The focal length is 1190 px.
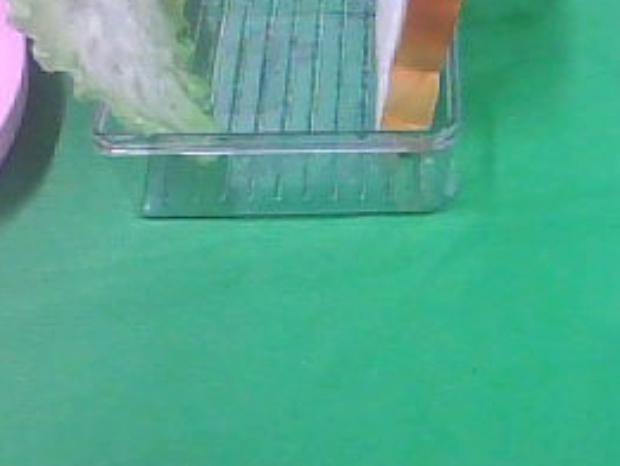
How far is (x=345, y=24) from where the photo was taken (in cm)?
52.8

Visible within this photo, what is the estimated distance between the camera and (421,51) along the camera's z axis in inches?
16.89

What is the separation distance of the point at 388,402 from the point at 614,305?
0.09 metres

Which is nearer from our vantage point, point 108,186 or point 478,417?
point 478,417

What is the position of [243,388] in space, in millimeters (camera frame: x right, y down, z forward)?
(-22, 53, 410)

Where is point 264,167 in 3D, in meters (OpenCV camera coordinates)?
(-0.017, -0.024, 0.452)

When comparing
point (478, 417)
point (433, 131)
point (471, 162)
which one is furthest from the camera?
point (471, 162)

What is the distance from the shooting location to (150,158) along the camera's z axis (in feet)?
1.49

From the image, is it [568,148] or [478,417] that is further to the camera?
[568,148]

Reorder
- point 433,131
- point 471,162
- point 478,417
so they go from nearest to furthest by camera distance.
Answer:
1. point 478,417
2. point 433,131
3. point 471,162

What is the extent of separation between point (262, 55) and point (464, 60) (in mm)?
87

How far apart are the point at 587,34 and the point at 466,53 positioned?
0.181 feet

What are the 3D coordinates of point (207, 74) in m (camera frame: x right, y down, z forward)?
(-0.042, -0.067, 0.514)

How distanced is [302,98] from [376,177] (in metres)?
0.07

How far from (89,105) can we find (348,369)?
171mm

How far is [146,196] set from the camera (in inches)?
18.22

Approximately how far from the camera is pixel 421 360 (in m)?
0.41

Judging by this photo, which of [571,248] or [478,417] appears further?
[571,248]

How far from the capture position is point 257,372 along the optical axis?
16.30 inches

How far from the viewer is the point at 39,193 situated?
47.7 cm

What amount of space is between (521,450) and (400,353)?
56mm

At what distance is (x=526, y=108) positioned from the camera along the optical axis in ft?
1.59

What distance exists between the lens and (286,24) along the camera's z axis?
20.92 inches
